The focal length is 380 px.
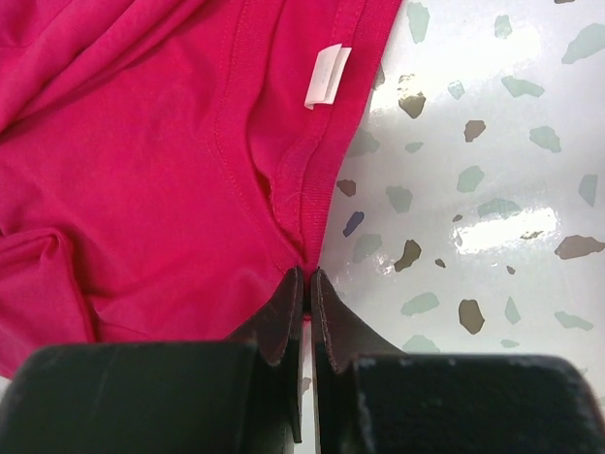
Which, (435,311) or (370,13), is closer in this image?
(370,13)

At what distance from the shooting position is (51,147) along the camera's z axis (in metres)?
0.234

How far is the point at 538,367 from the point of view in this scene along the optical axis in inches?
1.24

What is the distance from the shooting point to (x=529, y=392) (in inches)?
1.19

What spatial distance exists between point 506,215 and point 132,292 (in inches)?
8.70

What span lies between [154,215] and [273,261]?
0.261 ft

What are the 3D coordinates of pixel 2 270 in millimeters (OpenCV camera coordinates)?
(-196, 28, 250)

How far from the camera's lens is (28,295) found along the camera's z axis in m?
0.246

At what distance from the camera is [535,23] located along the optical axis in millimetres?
163

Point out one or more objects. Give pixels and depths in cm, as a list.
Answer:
- small white label [328,76]: 17.8 cm

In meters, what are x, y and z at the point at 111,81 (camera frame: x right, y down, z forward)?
(-0.106, -0.081, 0.215)

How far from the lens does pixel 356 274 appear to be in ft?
0.698

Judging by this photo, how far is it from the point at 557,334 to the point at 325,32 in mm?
192

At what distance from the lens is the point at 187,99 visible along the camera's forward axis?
20.5cm

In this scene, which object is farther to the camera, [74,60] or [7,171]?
[7,171]

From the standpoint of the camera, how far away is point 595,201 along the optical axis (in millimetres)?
173

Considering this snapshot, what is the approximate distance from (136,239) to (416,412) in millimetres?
235
